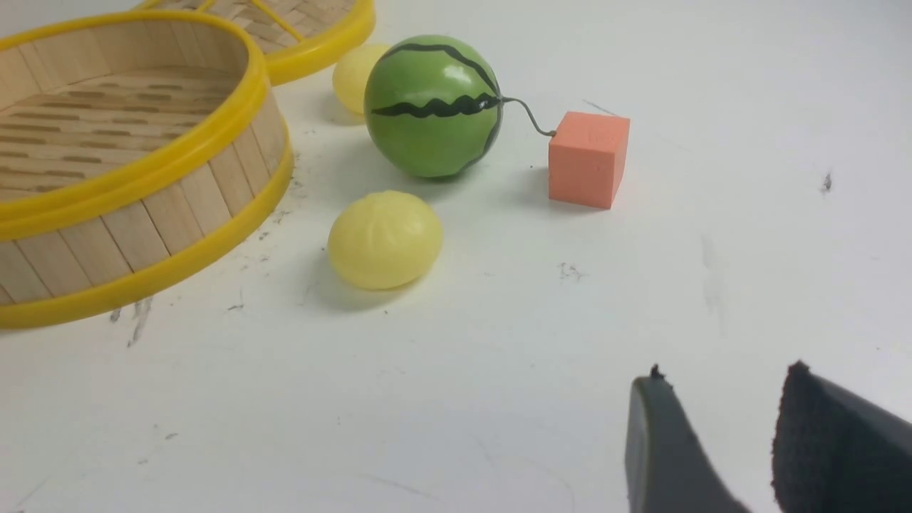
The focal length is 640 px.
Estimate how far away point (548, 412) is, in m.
0.261
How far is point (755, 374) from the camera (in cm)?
26.7
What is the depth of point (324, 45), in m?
0.485
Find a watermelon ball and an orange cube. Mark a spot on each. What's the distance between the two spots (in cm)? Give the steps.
Watermelon ball: at (434, 107), depth ~ 33.2 cm
Orange cube: at (588, 160), depth ~ 33.5 cm
Gap across the image ~ 8.4 cm
Depth gap = 33.5 - 33.2 = 0.3 cm
Straight-line distance = sqrt(gap across the image**2 + depth gap**2) = sqrt(8.4**2 + 0.3**2) = 8.4 cm
